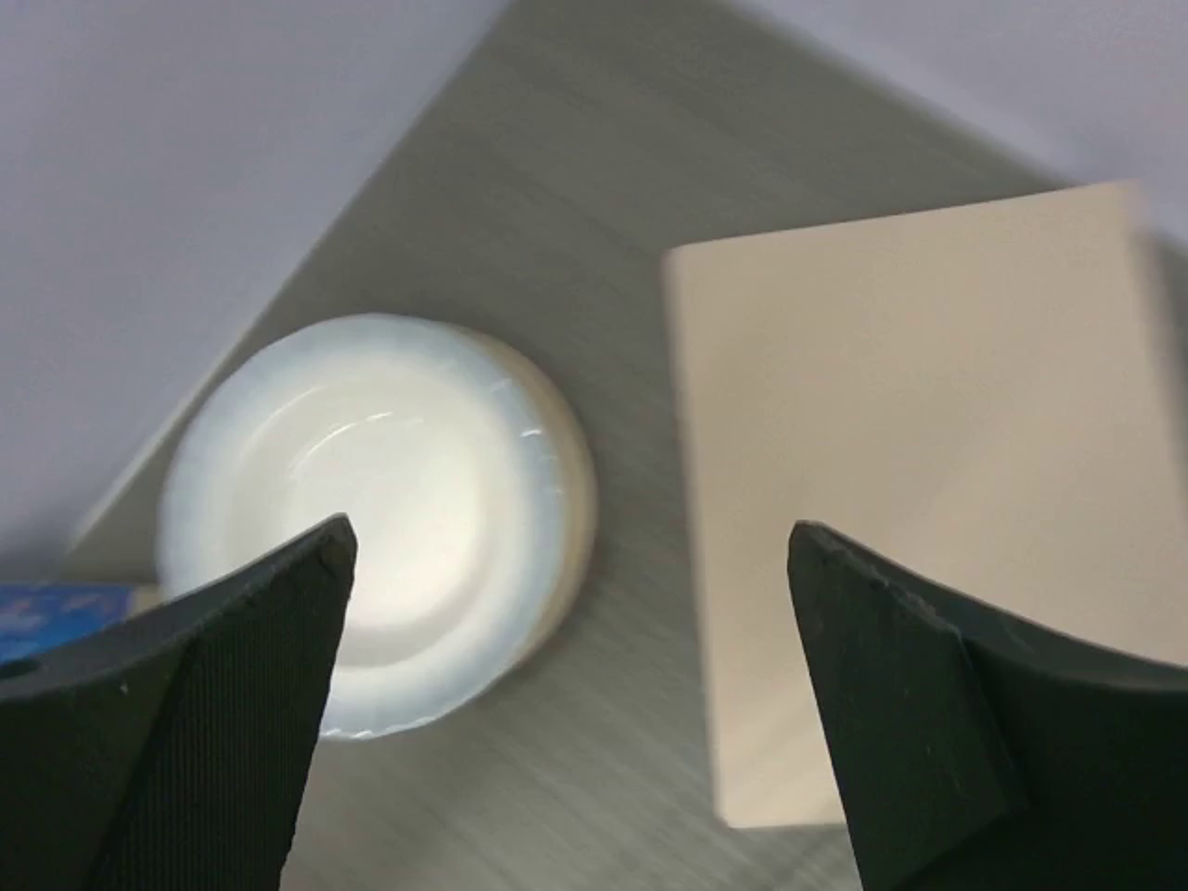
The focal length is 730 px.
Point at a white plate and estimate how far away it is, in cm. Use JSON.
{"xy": [385, 418], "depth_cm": 38.5}
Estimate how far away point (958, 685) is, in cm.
8.5
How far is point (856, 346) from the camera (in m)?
0.392
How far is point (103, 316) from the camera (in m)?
0.396
